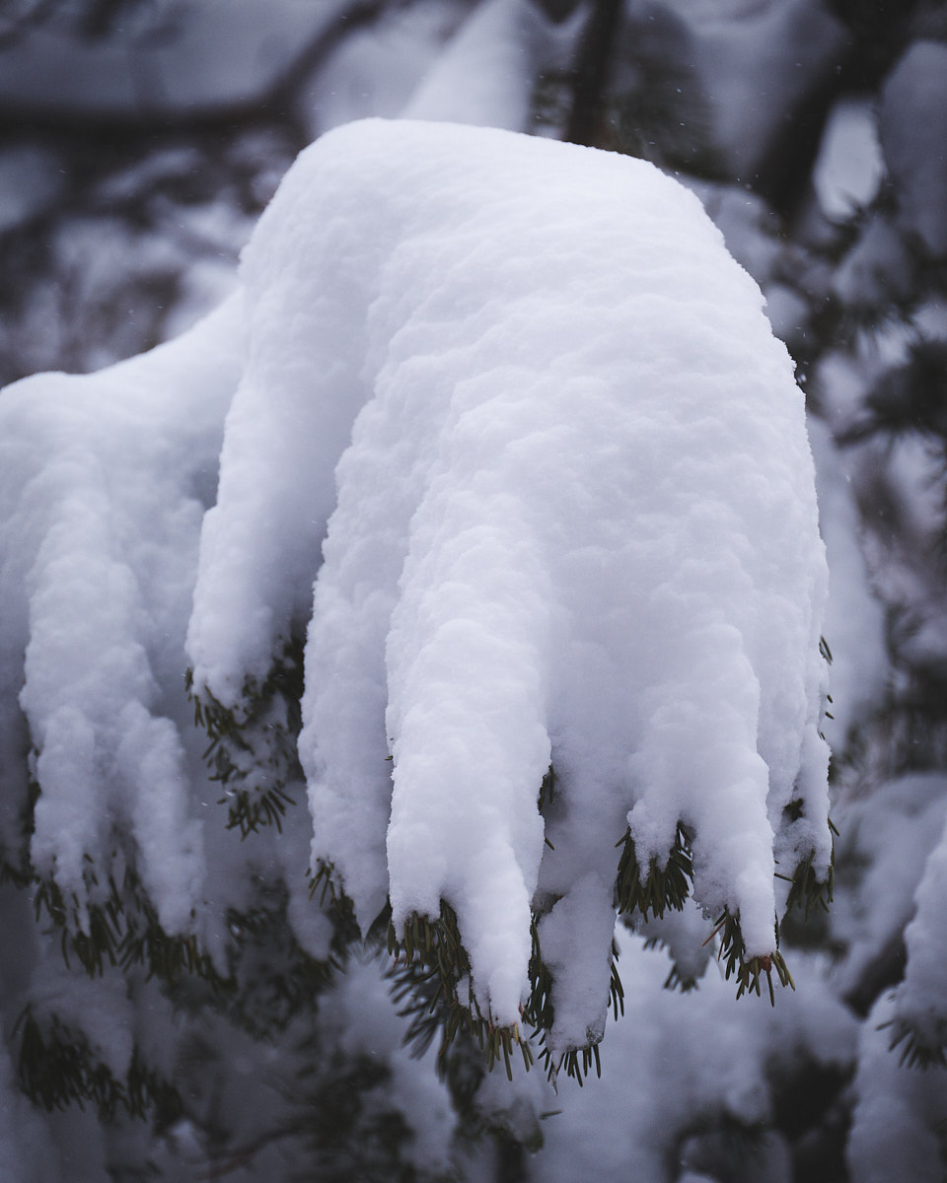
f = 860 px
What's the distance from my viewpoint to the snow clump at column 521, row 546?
0.454 m.

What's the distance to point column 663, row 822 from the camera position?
0.433 m.

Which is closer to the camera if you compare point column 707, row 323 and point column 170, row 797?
Point column 707, row 323.

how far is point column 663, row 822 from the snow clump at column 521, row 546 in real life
0.158 m.

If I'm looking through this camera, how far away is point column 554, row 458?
0.467 m.

